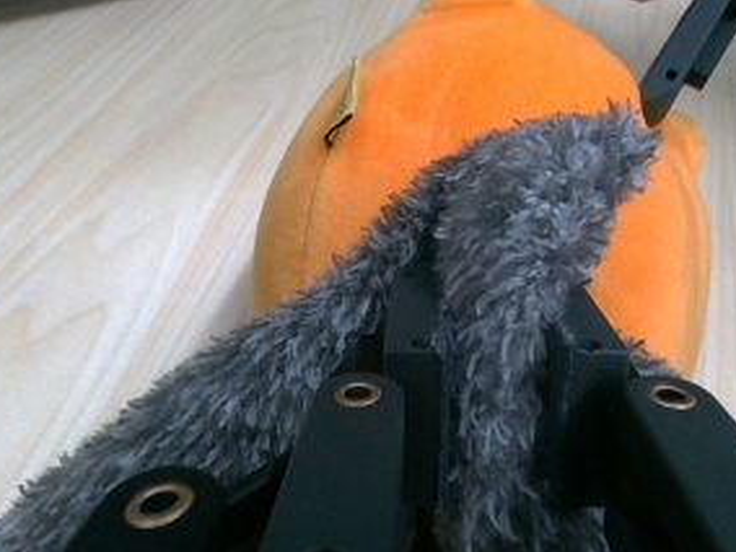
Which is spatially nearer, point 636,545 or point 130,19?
point 636,545

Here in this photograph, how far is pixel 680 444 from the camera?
0.059 meters

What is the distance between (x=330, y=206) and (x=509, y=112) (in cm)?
4.7

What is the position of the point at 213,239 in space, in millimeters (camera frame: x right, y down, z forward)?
(-56, -14, 215)

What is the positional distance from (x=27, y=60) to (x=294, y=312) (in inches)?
8.90

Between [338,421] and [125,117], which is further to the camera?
[125,117]

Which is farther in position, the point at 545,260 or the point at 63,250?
the point at 63,250

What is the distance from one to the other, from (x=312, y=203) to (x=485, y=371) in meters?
0.068

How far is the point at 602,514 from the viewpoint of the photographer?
76 mm

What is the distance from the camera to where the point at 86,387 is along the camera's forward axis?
0.601 feet

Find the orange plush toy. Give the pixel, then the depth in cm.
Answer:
(465, 123), 13.0 cm

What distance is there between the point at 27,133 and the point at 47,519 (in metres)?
0.196

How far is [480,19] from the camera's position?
0.502 feet

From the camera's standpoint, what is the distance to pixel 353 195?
13.1 cm

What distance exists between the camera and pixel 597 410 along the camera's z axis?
74mm

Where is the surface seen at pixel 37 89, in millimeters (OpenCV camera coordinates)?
(-136, -78, 247)

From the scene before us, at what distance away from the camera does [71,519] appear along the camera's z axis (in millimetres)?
82

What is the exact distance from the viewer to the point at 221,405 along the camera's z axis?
88 mm
